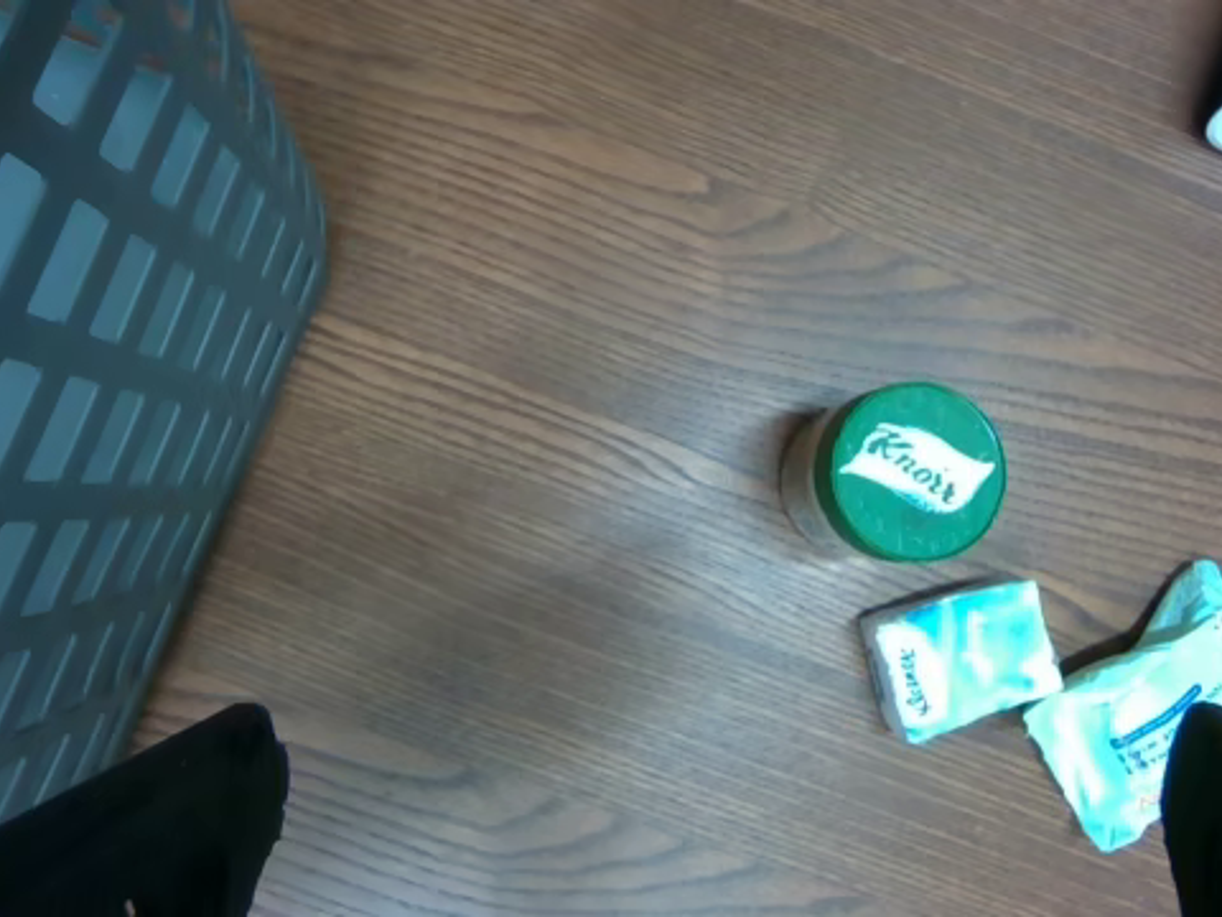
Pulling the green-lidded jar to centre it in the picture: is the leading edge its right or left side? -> left
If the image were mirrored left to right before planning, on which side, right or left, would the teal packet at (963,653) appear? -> left
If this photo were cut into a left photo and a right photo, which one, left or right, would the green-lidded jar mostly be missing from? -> left
